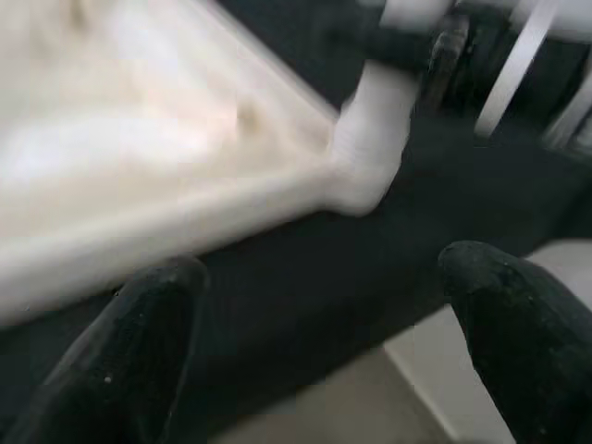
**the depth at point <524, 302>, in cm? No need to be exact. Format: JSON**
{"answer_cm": 7}

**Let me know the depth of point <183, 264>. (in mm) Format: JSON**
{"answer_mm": 91}

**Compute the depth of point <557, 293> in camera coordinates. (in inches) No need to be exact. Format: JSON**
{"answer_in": 3}

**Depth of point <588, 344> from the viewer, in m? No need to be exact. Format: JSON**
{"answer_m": 0.06}

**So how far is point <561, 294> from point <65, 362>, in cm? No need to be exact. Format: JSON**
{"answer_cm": 9}

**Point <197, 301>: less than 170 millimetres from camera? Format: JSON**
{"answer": true}

